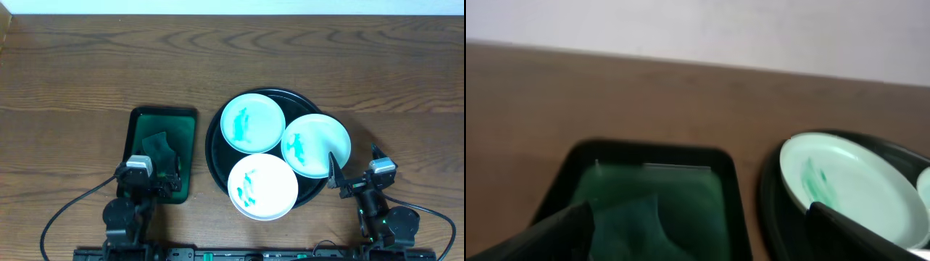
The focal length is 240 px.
How should I move, left or right, to get my gripper in line with the plate at (849, 192)? Tell me briefly.
I'm going with right.
What's the forward offset of the plate at (849, 192) from the fingertips along the tool axis, in inches? Tell me briefly.
About 6.9 in.
